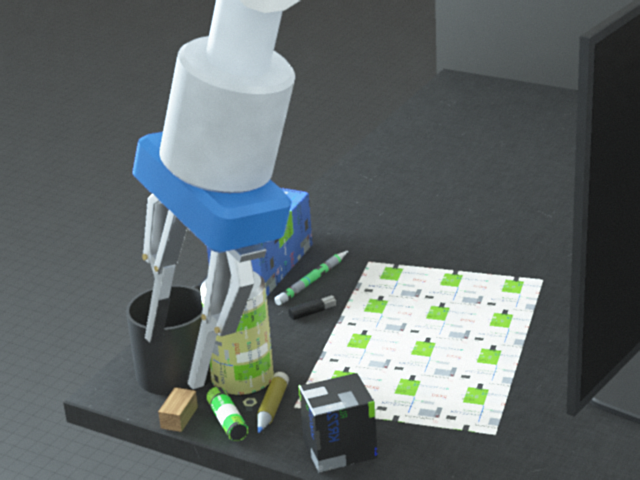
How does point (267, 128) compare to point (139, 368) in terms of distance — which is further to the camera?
point (139, 368)

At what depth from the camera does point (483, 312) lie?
1599 millimetres

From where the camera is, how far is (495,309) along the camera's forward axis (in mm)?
1603

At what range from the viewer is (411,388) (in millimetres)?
1482

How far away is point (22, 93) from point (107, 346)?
1.428 m

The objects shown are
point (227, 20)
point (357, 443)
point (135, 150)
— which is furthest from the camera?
point (135, 150)

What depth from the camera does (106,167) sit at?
146.98 inches

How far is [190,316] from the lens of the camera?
5.056 feet

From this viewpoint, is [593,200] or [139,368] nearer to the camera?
[593,200]

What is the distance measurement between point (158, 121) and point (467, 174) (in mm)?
2185

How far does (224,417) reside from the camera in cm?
142.8

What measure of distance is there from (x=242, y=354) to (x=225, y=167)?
616 mm

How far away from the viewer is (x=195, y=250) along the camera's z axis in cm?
332.8

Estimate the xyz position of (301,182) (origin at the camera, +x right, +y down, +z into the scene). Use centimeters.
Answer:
(-4.7, -14.6, 359.5)

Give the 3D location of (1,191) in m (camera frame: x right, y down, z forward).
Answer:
(-0.820, -0.125, 3.649)

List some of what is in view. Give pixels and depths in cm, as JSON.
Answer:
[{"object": "block", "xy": [178, 409], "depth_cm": 143.9}, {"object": "plug", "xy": [311, 307], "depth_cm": 161.0}]

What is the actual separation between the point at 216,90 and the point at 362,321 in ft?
2.587

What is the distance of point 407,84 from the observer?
160.78 inches
